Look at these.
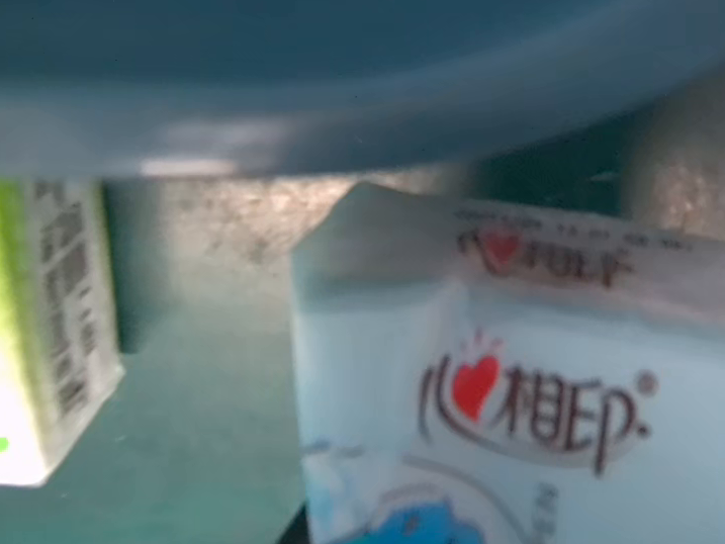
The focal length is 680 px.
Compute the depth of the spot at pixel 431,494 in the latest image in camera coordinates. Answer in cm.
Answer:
7.1
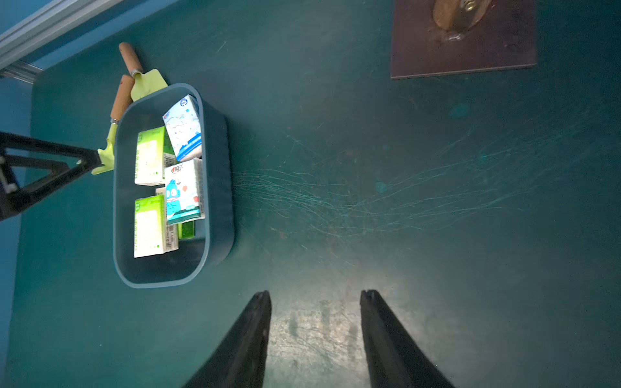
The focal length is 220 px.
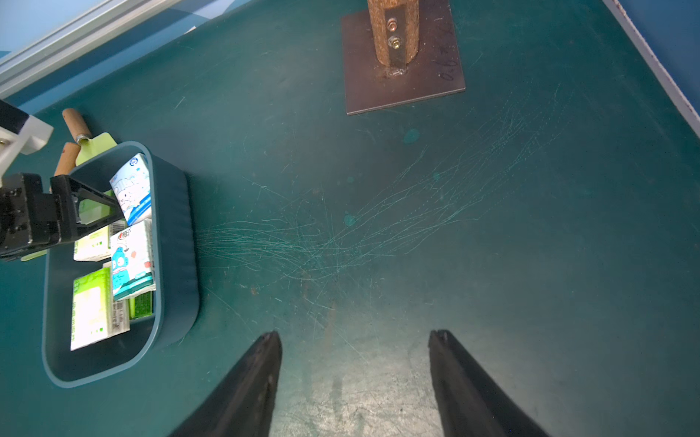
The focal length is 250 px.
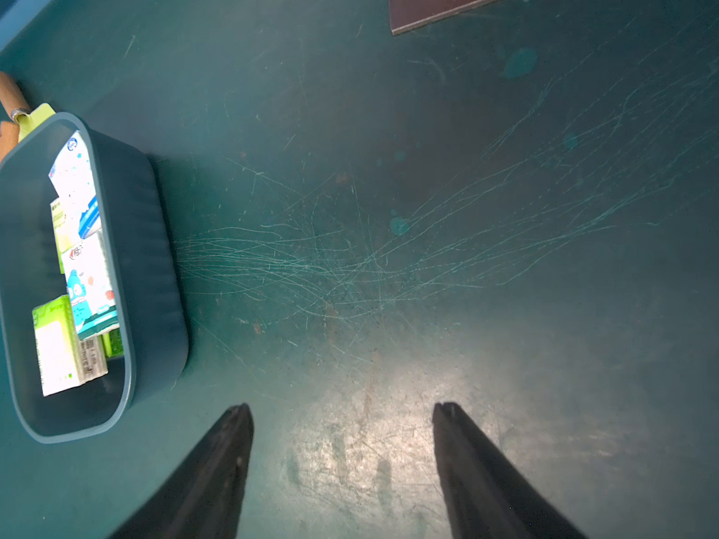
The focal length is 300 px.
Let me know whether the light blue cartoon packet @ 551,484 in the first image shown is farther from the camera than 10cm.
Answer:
Nope.
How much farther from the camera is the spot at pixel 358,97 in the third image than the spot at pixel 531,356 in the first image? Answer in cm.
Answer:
25.5
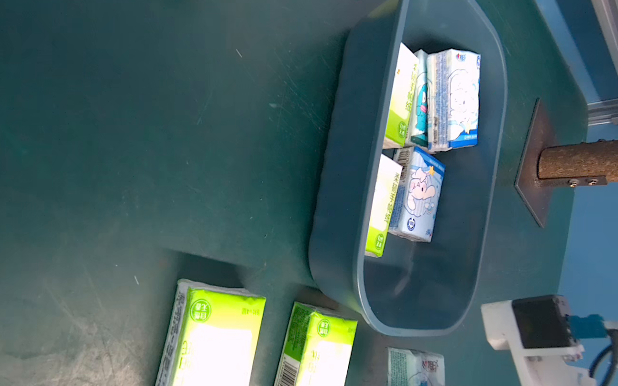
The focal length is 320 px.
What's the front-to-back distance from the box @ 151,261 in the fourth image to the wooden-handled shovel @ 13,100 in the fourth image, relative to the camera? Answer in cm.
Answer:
7.2
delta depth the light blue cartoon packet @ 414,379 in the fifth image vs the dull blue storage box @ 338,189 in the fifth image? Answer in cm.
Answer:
4.4
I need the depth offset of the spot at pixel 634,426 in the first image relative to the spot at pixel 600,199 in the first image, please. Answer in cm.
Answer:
-4.5
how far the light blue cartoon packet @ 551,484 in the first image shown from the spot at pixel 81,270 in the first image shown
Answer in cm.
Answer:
8.7
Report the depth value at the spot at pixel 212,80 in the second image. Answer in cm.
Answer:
36.1
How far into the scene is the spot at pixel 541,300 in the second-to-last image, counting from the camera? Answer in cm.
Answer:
19.0
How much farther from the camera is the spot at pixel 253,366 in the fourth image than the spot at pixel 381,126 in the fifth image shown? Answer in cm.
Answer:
4.8
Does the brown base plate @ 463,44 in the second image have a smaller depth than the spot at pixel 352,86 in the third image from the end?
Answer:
Yep.
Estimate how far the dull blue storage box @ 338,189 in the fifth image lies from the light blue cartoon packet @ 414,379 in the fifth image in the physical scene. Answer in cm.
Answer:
16.7
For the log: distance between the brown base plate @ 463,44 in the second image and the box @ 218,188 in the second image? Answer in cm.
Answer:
33.8
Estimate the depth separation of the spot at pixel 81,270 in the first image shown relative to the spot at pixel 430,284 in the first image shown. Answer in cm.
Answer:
5.9
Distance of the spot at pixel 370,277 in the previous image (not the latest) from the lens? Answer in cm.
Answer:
22.0
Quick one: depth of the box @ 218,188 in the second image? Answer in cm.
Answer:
28.8
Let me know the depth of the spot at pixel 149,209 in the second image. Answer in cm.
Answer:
29.9
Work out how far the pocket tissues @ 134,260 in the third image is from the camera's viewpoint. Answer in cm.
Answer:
28.6
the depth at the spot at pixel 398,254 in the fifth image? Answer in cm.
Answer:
31.8
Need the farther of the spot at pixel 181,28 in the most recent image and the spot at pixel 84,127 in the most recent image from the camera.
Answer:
spot at pixel 181,28 in the most recent image
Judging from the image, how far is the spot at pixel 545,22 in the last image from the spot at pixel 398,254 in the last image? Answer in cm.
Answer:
44.8
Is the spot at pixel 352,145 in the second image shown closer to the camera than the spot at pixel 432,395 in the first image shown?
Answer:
Nope.
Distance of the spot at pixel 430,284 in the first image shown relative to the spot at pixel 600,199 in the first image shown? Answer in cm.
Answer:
5.6
